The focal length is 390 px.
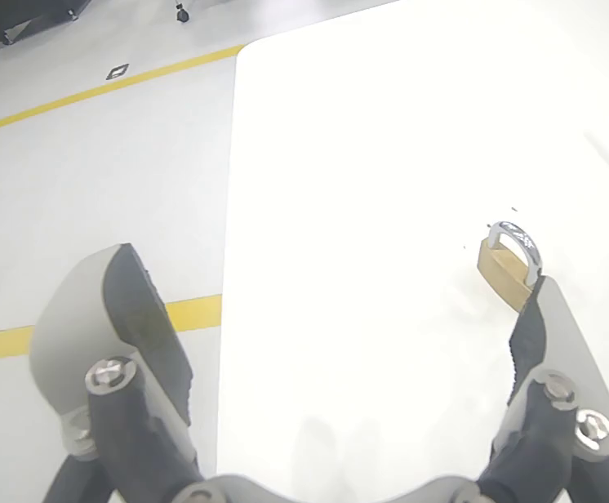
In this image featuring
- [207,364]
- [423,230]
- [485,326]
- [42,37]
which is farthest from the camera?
[42,37]

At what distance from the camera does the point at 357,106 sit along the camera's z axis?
0.369 m

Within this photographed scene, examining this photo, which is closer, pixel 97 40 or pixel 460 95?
pixel 460 95

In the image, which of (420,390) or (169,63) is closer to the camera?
(420,390)

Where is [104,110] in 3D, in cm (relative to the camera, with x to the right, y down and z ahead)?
(-102.3, -72.0, 208.9)

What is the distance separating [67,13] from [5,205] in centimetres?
216.2

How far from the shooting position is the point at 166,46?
2.313m

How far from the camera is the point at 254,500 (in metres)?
0.067

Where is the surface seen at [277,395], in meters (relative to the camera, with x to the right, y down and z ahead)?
(-0.017, 0.089, 0.243)

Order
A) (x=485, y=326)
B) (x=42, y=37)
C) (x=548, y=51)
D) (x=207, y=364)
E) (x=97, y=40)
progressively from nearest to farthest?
(x=485, y=326) → (x=548, y=51) → (x=207, y=364) → (x=97, y=40) → (x=42, y=37)

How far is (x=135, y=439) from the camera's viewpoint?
0.076 meters

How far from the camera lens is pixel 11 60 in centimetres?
302.0

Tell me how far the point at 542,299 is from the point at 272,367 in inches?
7.30

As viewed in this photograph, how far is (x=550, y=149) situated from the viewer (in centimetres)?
28.0

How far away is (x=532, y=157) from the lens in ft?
0.921

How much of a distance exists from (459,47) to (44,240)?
1742 millimetres

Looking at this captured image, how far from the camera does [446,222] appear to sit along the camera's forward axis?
274 millimetres

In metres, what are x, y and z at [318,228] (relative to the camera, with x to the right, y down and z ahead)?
(0.011, -0.018, 0.304)

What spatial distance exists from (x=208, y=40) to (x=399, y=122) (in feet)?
7.178

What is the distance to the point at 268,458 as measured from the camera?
224 millimetres

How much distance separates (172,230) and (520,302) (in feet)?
4.440

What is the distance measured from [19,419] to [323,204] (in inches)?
53.18

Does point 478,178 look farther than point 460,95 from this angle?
No
